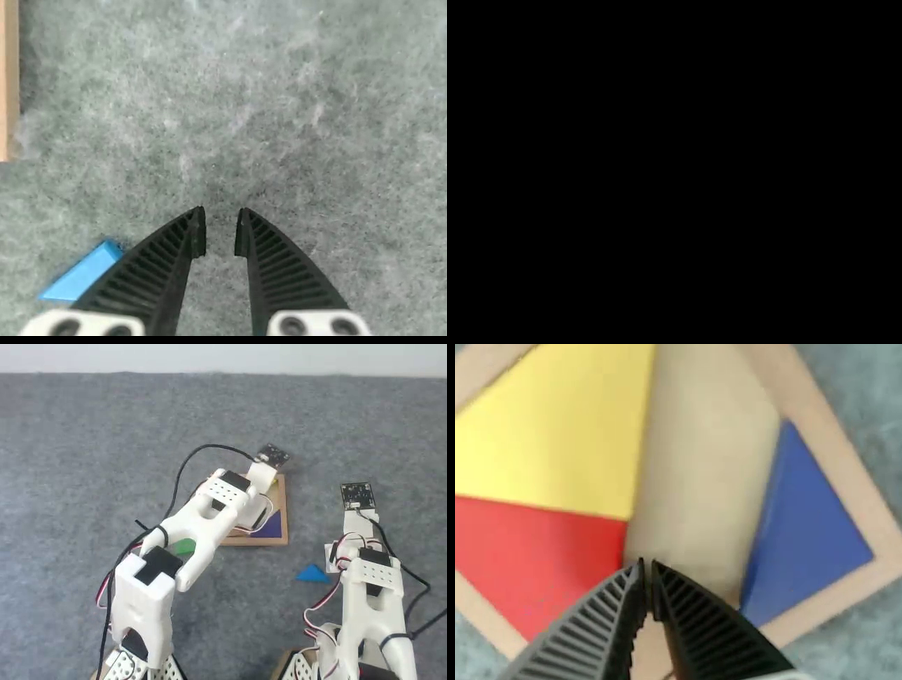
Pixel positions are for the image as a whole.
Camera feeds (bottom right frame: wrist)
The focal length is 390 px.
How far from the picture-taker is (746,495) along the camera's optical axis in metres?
0.092

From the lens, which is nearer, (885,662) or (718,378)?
(718,378)

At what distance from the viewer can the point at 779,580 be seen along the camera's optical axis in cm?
9.9

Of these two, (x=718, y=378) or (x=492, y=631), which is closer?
(x=718, y=378)

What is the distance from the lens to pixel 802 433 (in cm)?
8.5

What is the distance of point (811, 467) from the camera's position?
8.7 cm

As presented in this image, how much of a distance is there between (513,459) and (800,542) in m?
0.071

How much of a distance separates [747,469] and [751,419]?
0.011m

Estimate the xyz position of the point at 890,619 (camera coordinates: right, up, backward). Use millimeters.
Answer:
(57, -29, -104)

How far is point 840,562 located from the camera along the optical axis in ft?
0.317

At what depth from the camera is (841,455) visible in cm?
8.6

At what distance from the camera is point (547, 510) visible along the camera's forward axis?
0.094 metres

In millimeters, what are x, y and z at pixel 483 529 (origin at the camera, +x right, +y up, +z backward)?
(-48, -4, -96)

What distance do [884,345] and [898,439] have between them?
0.067 feet

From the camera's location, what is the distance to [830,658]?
0.110 metres

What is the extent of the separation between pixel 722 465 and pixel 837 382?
0.029 metres

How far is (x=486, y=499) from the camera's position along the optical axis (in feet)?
0.306

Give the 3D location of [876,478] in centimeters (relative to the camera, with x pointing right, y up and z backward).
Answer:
(4.6, 0.8, -8.9)
